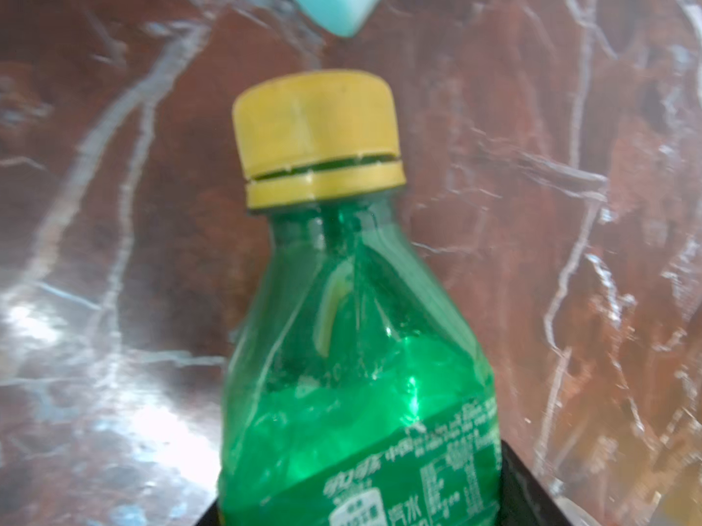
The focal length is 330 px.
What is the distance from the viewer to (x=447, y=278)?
0.419 ft

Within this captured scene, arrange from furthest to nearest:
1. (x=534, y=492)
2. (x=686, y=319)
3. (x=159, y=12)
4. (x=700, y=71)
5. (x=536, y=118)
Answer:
(x=686, y=319)
(x=700, y=71)
(x=536, y=118)
(x=159, y=12)
(x=534, y=492)

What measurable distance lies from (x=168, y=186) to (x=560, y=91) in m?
0.143

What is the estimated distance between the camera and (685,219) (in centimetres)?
17.3

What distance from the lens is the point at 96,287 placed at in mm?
92

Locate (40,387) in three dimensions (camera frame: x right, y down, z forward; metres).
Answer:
(-0.080, 0.031, 0.093)

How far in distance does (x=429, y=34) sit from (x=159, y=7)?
74mm

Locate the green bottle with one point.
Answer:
(356, 388)

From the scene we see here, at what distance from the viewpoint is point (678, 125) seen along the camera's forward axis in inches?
6.05

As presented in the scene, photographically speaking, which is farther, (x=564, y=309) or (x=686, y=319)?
(x=686, y=319)

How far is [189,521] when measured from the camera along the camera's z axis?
0.114 meters

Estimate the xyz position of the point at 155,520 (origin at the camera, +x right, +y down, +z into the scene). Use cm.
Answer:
(-6.2, 7.8, 11.1)

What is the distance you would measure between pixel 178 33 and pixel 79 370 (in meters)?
0.085

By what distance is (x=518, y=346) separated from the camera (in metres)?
0.150

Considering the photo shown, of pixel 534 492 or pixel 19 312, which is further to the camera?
pixel 19 312

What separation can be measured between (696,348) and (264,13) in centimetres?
32.3

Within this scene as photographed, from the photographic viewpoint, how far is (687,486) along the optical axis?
26.5 cm

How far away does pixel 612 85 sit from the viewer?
134 millimetres
